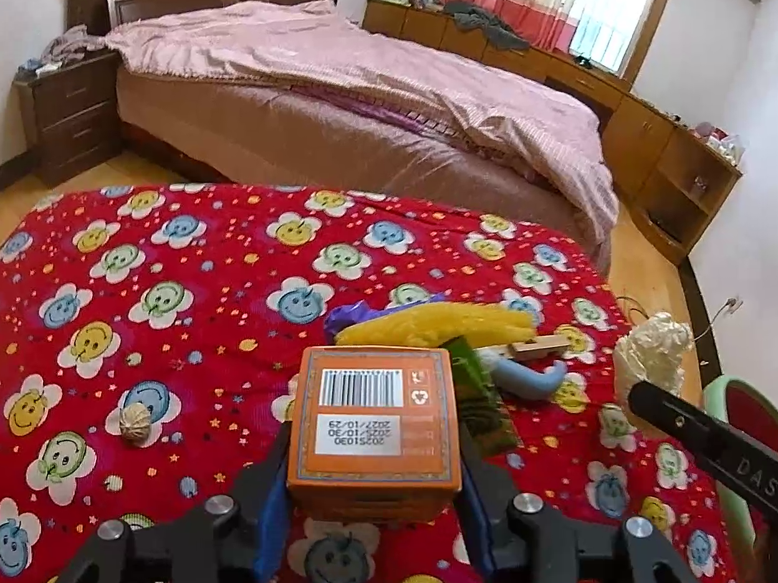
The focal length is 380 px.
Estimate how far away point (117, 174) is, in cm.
122.4
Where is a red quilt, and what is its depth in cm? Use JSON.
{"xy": [183, 302], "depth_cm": 21.0}
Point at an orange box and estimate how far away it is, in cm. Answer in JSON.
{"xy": [374, 448], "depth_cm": 9.4}
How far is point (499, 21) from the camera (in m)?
2.248
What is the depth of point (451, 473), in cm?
9.1
